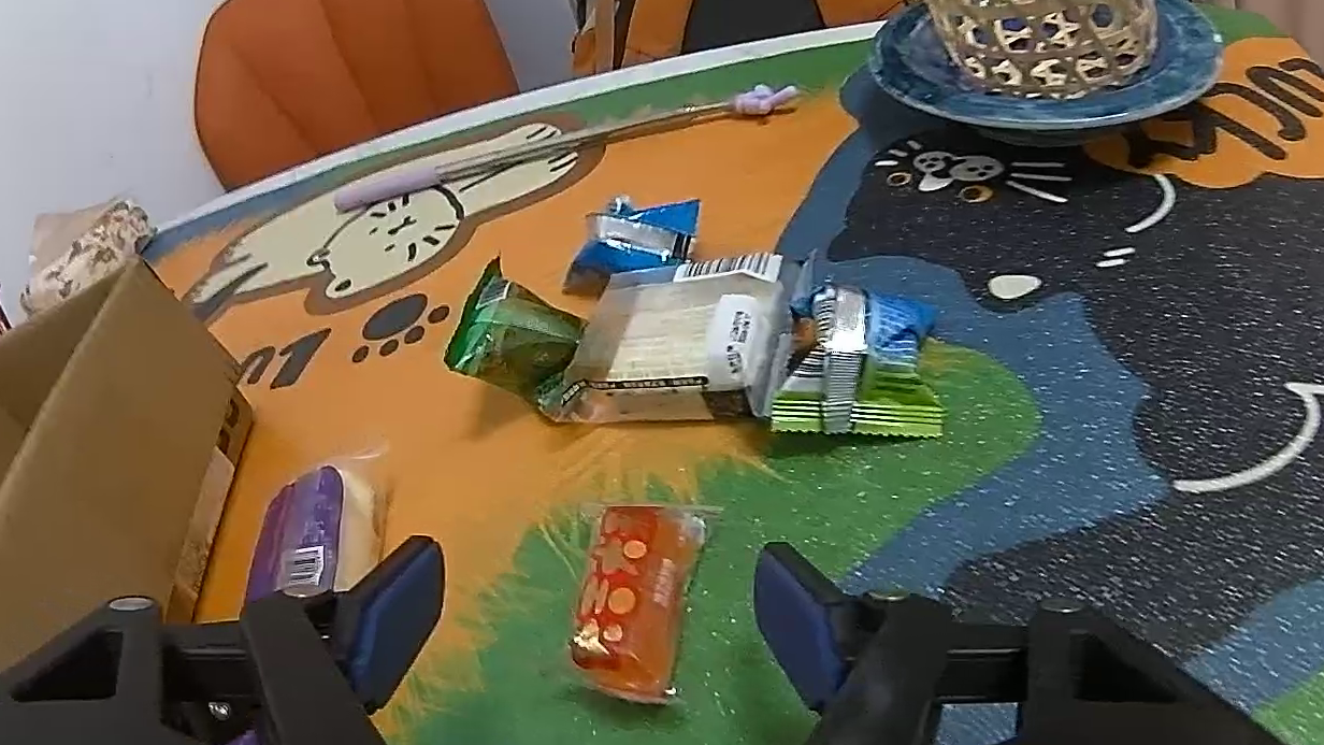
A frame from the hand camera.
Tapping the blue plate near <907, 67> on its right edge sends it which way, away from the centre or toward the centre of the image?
Toward the centre.
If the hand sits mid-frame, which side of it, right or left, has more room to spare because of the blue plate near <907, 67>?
Left.
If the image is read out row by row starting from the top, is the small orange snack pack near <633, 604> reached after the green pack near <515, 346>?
Yes.
